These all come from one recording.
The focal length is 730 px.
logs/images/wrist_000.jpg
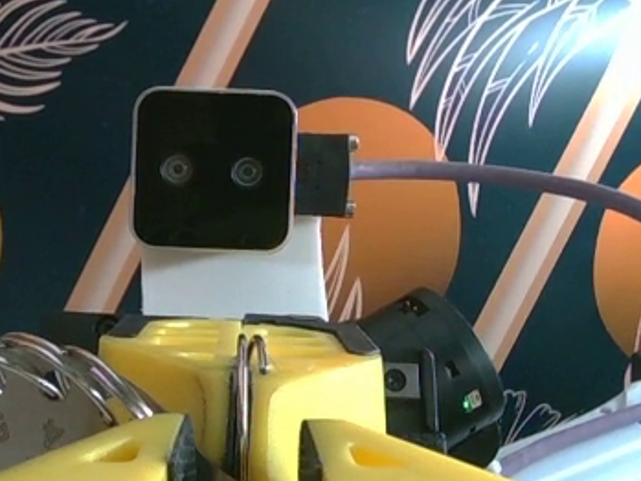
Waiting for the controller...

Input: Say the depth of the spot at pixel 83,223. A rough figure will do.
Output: 63 cm
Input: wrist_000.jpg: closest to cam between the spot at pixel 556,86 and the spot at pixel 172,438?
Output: The spot at pixel 172,438
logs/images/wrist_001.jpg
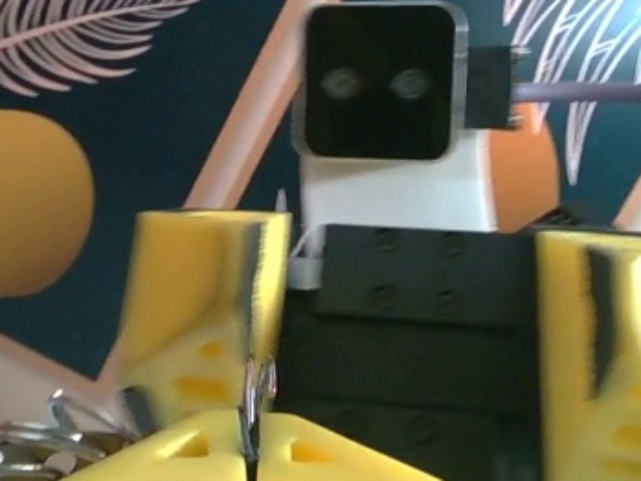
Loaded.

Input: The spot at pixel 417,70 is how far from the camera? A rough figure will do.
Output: 19 cm
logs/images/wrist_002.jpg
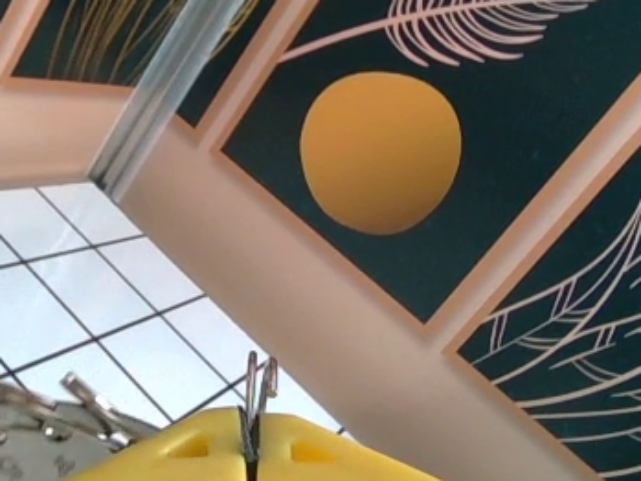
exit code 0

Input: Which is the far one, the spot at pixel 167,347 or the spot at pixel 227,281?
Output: The spot at pixel 227,281
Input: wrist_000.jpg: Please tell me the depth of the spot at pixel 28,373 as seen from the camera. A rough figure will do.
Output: 12 cm
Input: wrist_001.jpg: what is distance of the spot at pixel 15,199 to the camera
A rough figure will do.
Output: 64 cm
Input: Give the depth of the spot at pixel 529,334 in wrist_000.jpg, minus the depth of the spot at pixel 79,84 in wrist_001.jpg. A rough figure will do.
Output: 10 cm
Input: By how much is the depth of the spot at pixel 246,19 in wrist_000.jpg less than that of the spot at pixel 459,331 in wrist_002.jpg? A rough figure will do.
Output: 17 cm
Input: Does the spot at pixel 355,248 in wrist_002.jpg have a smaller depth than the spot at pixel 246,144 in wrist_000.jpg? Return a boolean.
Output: False
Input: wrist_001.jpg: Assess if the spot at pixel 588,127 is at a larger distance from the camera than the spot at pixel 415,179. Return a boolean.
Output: True
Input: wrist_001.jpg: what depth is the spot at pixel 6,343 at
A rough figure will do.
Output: 67 cm
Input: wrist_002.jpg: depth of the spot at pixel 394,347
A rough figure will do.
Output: 82 cm
